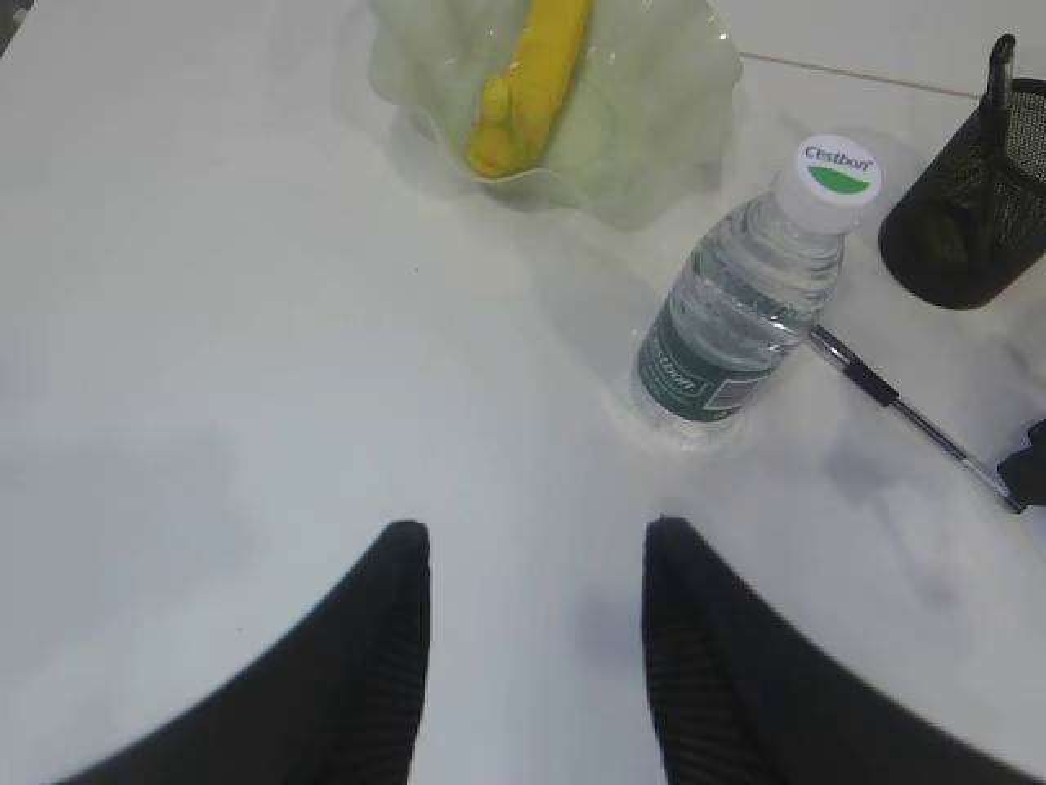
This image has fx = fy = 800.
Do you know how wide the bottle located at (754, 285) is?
about 5.5 cm

